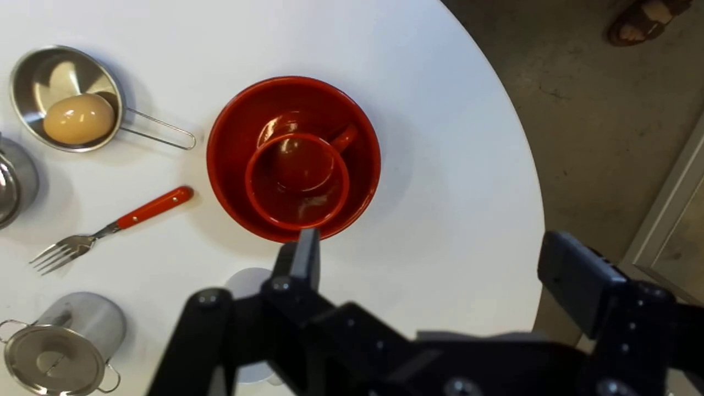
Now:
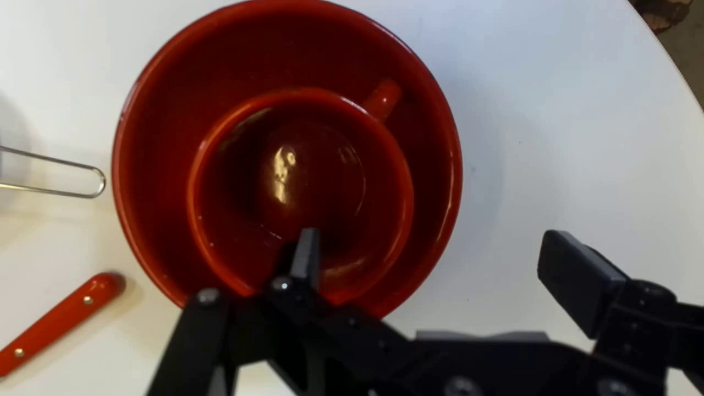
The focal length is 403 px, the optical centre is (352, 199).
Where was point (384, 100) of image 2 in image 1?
[346, 138]
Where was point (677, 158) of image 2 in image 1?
[511, 184]
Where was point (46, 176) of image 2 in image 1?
[159, 130]
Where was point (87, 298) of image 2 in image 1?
[174, 198]
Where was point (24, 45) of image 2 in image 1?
[157, 55]
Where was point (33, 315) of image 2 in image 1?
[141, 201]
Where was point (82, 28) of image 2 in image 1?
[190, 51]
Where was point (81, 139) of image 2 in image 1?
[181, 112]
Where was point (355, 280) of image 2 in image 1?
[316, 220]
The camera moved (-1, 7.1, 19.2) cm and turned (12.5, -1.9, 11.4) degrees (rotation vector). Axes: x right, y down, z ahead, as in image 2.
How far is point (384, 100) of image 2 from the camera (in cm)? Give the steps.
Same point in image 1: (346, 138)
Lens distortion: small
With the camera's turn undone = (346, 138) rotated by (-12.5, 1.9, -11.4) degrees = (356, 227)
Parallax in y = 227 - 100 = 127 px
Pixels from centre = 227 - 199 = 28 px
Depth = (focal length * move down - pixels from centre * move ahead) / parallax = (403 * 7.1 - 28 * 19.2) / 127 = (2861.3 - 537.6) / 127 = 2323.7 / 127 = 18.3 cm
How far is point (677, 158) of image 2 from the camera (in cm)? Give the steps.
Same point in image 1: (511, 184)
Lens distortion: small
With the camera's turn undone = (511, 184) rotated by (-12.5, 1.9, -11.4) degrees = (530, 239)
Parallax in x = 530 - 677 = -147 px
Pixels from centre = 530 - 352 = 178 px
Depth = (focal length * move right - pixels from centre * move ahead) / parallax = (403 * (-1) - 178 * 19.2) / (-147) = (-403 - 3417.6) / (-147) = -3820.6 / (-147) = 26.0 cm
